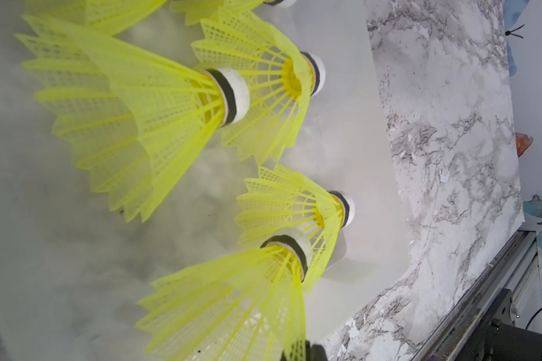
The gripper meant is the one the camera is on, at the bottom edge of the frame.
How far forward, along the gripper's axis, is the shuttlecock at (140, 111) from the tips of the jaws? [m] Approximately 0.021 m.
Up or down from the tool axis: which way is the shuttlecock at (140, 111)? Up.
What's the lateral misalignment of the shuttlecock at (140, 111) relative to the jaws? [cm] 4.9 cm left.
